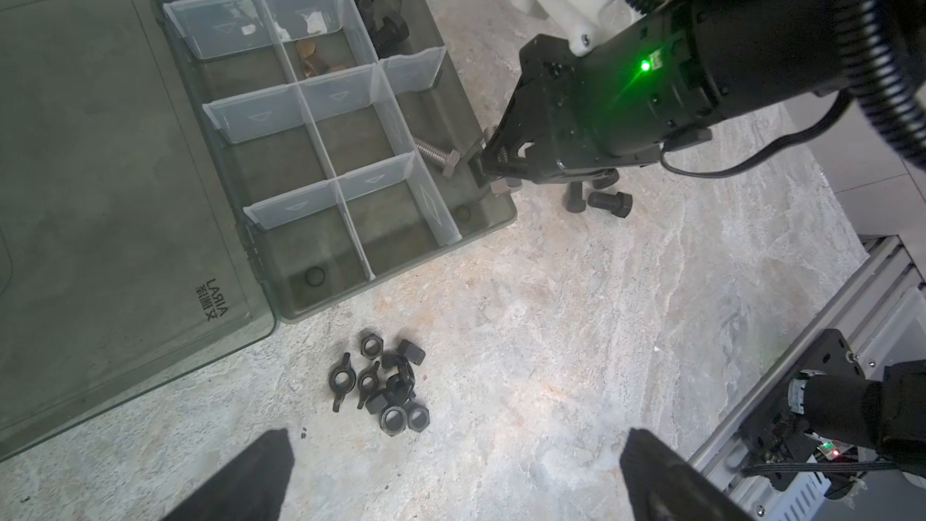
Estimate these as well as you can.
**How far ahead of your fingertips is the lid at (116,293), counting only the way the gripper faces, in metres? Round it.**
about 0.15 metres

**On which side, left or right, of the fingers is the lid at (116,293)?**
left

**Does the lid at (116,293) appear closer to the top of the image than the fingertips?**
yes

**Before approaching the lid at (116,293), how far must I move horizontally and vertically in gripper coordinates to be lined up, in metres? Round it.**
left: 0.24 metres, then down: 0.06 metres

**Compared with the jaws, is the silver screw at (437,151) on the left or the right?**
left

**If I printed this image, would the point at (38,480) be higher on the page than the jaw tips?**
no

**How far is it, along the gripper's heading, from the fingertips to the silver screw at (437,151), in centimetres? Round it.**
about 27 centimetres

